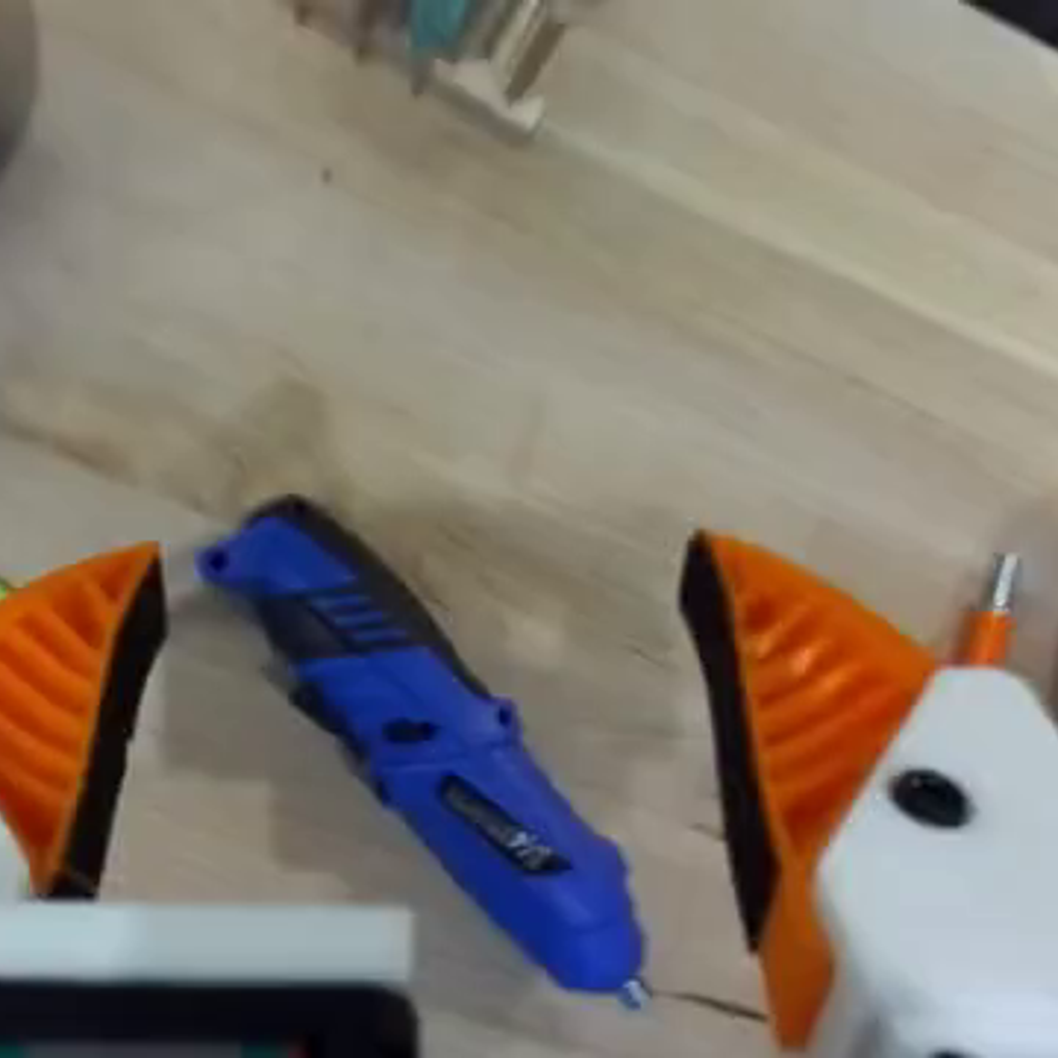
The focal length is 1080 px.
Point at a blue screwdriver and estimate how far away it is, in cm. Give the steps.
Pixel: (386, 689)
Opposite edges: (245, 526), (638, 970)
Size in pixels = √((638 − 245)² + (970 − 526)²) = 593 px
Physical size ≈ 19.1 cm
Distance = focal length × physical size / size in pixels = 1080 × 19.1 / 593 = 34.8 cm
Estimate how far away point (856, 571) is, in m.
0.429
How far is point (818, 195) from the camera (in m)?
0.435
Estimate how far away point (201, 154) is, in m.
0.392
